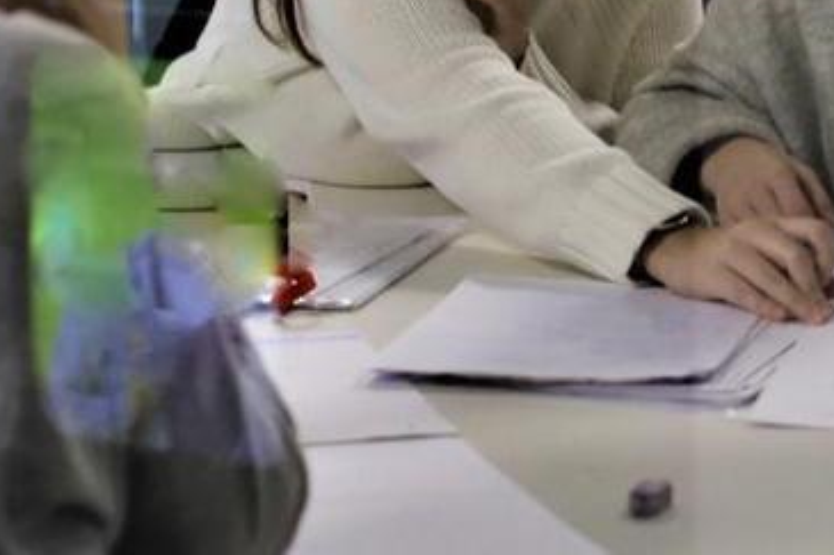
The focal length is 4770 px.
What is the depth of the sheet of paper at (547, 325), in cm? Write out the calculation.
Edge pixels: (408, 327), (748, 337)
Actual size ≈ 28.8 cm
Size in pixels = √((748 − 408)² + (337 − 327)²) = 340 px
Distance = focal length × actual size ÷ size in pixels = 4770 × 28.8 ÷ 340 = 404.0 cm
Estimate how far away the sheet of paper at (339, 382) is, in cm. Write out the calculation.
Edge pixels: (247, 323), (454, 433)
Actual size ≈ 17.4 cm
Size in pixels = √((454 − 247)² + (433 − 323)²) = 234 px
Distance = focal length × actual size ÷ size in pixels = 4770 × 17.4 ÷ 234 = 354.7 cm
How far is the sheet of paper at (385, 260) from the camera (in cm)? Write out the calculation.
Edge pixels: (299, 230), (465, 230)
Actual size ≈ 14.3 cm
Size in pixels = 465 − 299 = 166 px
Distance = focal length × actual size ÷ size in pixels = 4770 × 14.3 ÷ 166 = 410.9 cm
